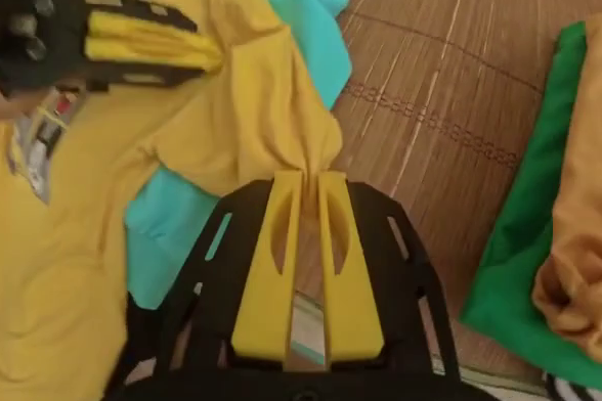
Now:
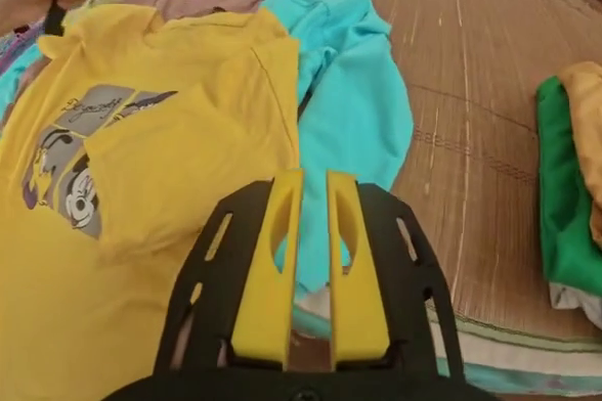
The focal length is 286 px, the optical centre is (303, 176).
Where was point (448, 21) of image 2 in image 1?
out of view
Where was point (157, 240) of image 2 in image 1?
[78, 207]
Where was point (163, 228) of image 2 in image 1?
[80, 197]
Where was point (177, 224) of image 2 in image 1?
[89, 194]
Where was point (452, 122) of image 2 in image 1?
[414, 71]
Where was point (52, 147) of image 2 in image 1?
[20, 119]
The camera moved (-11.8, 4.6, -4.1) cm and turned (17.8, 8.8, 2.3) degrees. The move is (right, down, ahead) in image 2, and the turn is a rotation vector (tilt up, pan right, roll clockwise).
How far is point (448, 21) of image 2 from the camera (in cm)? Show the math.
Match in image 1: out of view, so can't triangulate
Estimated depth ≈ 44.7 cm
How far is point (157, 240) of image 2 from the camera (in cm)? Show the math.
Match in image 1: (78, 207)
Lens distortion: too large to triangulate
Estimated depth ≈ 20.1 cm
